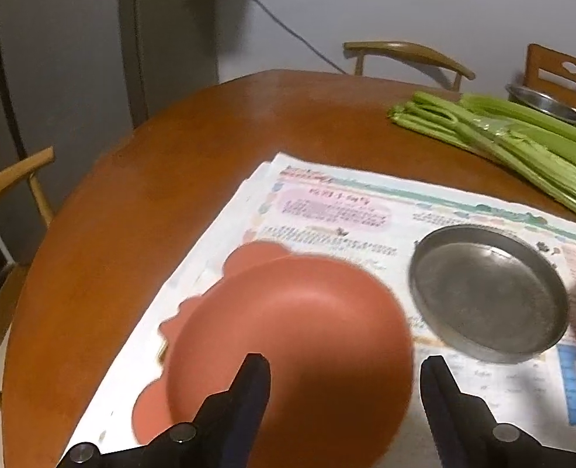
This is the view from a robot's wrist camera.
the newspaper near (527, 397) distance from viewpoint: 7.3 inches
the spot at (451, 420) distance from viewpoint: 2.9 inches
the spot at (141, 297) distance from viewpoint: 10.3 inches
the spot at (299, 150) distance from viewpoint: 17.1 inches
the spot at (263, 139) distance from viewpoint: 18.0 inches
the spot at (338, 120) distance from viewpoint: 20.1 inches
